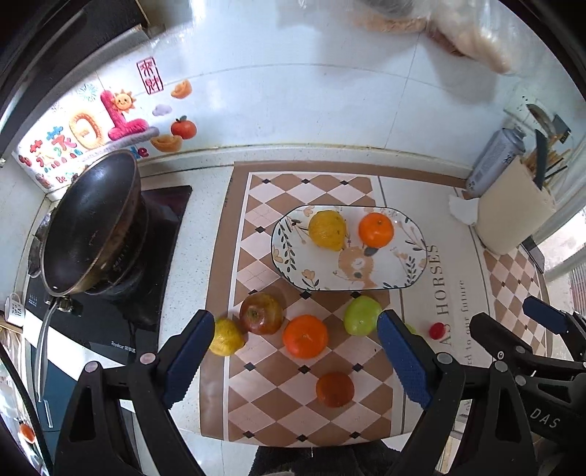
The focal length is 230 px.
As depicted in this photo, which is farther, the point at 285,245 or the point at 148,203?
the point at 148,203

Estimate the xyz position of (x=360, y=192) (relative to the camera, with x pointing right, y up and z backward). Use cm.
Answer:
(13.8, 11.9, -44.5)

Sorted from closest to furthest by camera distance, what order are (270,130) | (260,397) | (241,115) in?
(260,397), (241,115), (270,130)

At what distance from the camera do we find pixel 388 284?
13.24 inches

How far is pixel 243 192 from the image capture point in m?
0.446

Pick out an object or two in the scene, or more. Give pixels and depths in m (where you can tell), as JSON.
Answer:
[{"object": "orange", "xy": [375, 230], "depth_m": 0.347}, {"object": "red apple", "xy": [261, 313], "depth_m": 0.289}, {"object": "cream utensil holder", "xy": [513, 216]}, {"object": "black wok", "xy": [88, 227]}, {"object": "oval patterned plate", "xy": [385, 271], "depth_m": 0.361}, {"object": "yellow lemon", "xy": [327, 230], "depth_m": 0.335}]

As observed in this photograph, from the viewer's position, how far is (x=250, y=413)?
0.272 m

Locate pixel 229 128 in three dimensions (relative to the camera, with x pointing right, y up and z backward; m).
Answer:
(-0.135, 0.251, -0.406)

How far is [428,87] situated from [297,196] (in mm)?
354

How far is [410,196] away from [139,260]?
0.586m

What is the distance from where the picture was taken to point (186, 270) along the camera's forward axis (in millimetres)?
375

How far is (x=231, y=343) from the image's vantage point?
0.921 feet

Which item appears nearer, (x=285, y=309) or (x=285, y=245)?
(x=285, y=309)

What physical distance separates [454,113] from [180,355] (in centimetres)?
55.9

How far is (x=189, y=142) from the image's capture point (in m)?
0.428

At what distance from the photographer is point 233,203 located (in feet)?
1.424

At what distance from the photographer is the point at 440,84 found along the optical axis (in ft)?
0.874

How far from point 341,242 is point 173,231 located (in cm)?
32.6
